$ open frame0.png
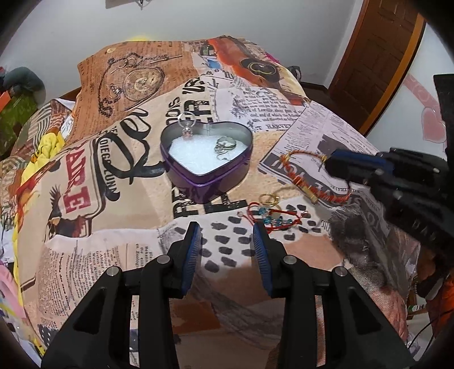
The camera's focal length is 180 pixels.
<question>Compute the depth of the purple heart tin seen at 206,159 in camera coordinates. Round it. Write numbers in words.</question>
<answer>Seventeen centimetres</answer>
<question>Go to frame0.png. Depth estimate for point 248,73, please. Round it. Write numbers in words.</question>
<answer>Fifty-three centimetres</answer>
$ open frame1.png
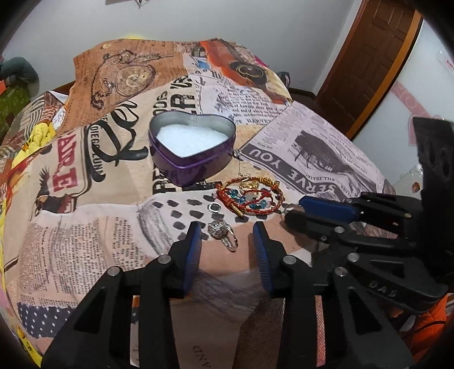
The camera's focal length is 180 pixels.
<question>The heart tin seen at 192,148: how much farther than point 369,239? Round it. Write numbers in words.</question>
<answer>Nine centimetres</answer>
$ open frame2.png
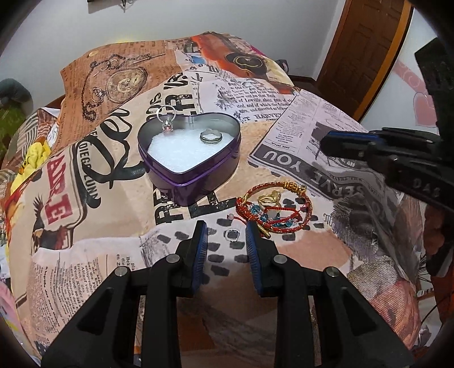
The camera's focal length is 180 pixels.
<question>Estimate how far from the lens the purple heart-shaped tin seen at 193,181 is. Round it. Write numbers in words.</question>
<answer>Twelve centimetres</answer>
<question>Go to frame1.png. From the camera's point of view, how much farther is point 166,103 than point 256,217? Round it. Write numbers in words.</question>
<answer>Nine centimetres</answer>
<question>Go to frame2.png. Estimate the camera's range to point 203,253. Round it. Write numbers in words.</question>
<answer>Ten centimetres</answer>
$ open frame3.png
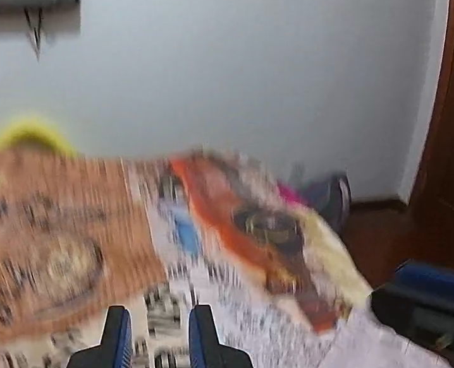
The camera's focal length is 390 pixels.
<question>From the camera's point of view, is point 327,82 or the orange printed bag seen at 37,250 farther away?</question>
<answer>Point 327,82</answer>
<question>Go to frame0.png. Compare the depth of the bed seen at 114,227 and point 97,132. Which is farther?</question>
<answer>Point 97,132</answer>
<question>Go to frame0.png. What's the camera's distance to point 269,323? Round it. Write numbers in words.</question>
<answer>Eight centimetres</answer>
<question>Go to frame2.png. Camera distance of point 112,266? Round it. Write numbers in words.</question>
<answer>Ten centimetres</answer>
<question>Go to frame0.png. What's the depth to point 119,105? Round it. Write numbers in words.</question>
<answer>Thirty-seven centimetres</answer>
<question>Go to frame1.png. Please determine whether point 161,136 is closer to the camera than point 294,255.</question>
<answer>No</answer>
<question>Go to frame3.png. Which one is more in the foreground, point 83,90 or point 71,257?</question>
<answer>Point 71,257</answer>
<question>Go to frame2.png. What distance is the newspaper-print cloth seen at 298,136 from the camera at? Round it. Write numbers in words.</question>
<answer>Twenty-one centimetres</answer>
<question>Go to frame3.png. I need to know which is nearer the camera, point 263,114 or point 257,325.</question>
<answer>Point 257,325</answer>
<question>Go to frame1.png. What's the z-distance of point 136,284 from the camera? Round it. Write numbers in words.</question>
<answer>Six centimetres</answer>
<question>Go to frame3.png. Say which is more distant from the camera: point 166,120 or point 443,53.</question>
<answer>Point 443,53</answer>
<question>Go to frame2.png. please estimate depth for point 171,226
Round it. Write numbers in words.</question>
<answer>Twelve centimetres</answer>
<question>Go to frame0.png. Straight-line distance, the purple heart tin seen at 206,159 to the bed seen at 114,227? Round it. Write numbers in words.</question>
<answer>Twelve centimetres</answer>
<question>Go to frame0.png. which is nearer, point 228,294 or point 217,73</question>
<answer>Point 228,294</answer>
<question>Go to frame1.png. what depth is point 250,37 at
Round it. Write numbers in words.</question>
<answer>One hundred eleven centimetres</answer>
